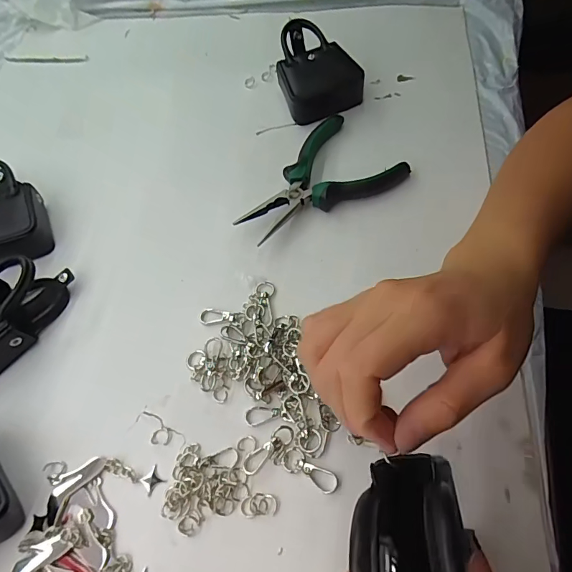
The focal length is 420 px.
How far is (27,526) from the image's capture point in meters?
0.276

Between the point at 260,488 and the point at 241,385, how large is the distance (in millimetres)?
69

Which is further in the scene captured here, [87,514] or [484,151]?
[484,151]

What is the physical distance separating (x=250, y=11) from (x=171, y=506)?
0.548m

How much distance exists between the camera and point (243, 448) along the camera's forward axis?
0.283m

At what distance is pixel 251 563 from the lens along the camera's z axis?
0.826 ft

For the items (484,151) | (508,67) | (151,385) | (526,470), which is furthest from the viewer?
(508,67)

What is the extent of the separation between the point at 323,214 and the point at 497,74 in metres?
0.245

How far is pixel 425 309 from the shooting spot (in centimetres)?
17.2

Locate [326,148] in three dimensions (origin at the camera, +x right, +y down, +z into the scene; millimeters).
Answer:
(41, -136, 412)

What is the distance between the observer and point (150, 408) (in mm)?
305

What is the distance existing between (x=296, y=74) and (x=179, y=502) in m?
0.381

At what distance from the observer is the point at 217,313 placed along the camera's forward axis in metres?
0.332

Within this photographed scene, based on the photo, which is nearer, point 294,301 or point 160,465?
point 160,465

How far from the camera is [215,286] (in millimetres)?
350

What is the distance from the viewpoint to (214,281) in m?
0.352

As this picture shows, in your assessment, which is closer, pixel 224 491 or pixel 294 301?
pixel 224 491

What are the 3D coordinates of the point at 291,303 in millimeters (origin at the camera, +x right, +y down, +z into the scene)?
(4, 14, 330)

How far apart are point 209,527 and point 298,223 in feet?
0.788

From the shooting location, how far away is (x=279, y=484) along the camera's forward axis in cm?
26.8

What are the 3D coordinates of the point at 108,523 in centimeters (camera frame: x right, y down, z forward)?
(-11.3, 15.2, 27.0)

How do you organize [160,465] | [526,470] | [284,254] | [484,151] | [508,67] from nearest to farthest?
[526,470], [160,465], [284,254], [484,151], [508,67]

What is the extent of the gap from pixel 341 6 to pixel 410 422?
0.542 meters
